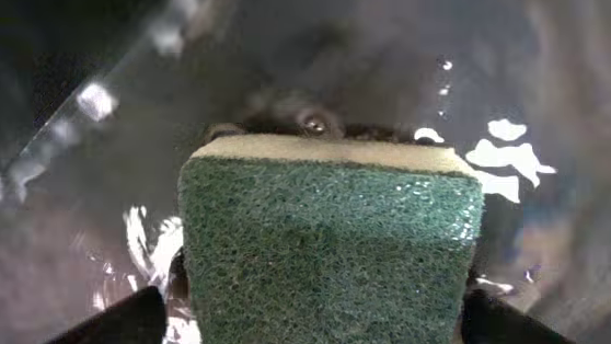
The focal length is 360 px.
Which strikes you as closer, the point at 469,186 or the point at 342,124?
the point at 469,186

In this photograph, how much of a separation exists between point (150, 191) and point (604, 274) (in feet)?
0.428

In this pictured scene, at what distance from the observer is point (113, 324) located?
75mm

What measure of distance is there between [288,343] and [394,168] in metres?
0.047

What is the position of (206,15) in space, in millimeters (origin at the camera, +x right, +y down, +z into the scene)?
(-24, -39, 89)

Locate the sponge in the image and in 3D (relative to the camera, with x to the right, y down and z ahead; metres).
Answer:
(330, 268), at (0.005, 0.021, 0.075)

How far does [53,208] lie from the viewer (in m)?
0.105

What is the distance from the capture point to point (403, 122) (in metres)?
0.091

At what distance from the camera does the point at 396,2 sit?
0.085 meters

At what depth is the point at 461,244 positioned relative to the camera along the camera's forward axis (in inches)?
2.83

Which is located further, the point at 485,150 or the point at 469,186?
the point at 485,150

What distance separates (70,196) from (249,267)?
0.208 ft

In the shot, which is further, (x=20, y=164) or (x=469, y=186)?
(x=20, y=164)

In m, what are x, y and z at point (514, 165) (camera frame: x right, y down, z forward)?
(0.055, -0.002, 0.092)

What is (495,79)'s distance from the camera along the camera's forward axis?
8.7 centimetres

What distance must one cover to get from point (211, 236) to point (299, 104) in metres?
0.040

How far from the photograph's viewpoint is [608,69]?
0.085m

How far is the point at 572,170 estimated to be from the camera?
91 mm
